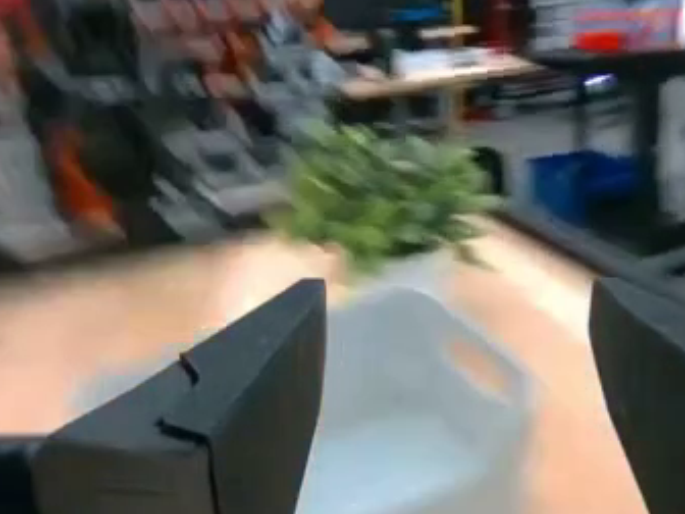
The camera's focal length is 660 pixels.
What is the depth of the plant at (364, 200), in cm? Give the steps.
Physical size ~ 13.2 cm
Edge pixels: (289, 184), (469, 222)
Apparent size = sqrt((469 - 289)**2 + (222 - 184)**2) = 184 px
Distance from the camera = focal length * physical size / apparent size = 660 * 13.2 / 184 = 47.3 cm
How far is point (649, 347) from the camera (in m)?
0.09
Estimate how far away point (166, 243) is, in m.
0.74
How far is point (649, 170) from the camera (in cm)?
220.0
